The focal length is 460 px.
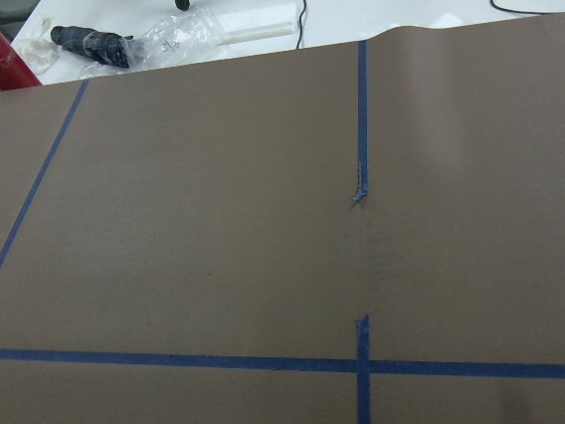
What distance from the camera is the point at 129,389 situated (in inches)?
15.62

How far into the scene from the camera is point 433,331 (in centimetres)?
36.3

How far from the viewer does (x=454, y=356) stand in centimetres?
34.9

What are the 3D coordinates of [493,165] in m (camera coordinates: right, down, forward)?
(0.197, -0.043, 0.433)

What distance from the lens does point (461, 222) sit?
1.341ft

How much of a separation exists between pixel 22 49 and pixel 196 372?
868 millimetres

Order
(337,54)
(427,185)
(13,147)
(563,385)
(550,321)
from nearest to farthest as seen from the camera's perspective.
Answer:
(563,385)
(550,321)
(427,185)
(337,54)
(13,147)

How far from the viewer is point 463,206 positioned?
0.417 metres

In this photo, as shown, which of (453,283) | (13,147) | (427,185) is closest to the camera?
(453,283)

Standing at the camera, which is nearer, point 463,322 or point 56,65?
point 463,322

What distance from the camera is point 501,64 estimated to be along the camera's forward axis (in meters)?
0.500

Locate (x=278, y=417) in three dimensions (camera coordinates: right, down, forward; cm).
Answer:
(-0.3, 15.8, 35.6)

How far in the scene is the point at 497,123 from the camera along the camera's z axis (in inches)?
18.02

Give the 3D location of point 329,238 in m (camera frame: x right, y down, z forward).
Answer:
(0.044, 0.025, 0.432)

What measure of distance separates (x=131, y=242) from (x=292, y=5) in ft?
1.856

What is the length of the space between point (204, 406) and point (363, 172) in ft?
0.856

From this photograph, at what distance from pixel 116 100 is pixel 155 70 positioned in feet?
0.227

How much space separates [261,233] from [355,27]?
47.2cm

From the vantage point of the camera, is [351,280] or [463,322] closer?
[463,322]

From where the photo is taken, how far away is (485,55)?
51.3 cm

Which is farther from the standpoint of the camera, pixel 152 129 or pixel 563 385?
pixel 152 129

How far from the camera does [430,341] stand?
14.15 inches

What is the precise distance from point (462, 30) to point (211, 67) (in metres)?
0.317
